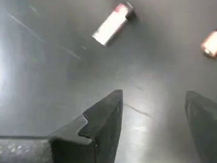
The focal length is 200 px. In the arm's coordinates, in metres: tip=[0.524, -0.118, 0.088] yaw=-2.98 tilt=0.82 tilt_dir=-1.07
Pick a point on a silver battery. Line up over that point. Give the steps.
Silver battery: pixel (113, 23)
Spot straight below the gripper: (176, 119)
Offset right in the image ≈ -0.053 m
Offset up in the image ≈ 0.098 m
Image right, in the arm's axes = (cos(yaw), sin(yaw)) = (cos(-2.98), sin(-2.98)) = (-0.987, -0.161)
Image up, in the arm's axes = (-sin(yaw), cos(yaw)) = (0.161, -0.987)
Move = offset right × image right + offset up × image up = -0.053 × (-0.987, -0.161) + 0.098 × (0.161, -0.987) = (0.068, -0.088) m
Goal = tip + move = (0.524, -0.118) + (0.068, -0.088) = (0.592, -0.206) m
Distance to move = √(0.068² + (-0.088)²) = 0.111 m
Lined up before the move (within 0.02 m)? 0.111 ≥ 0.02, so no
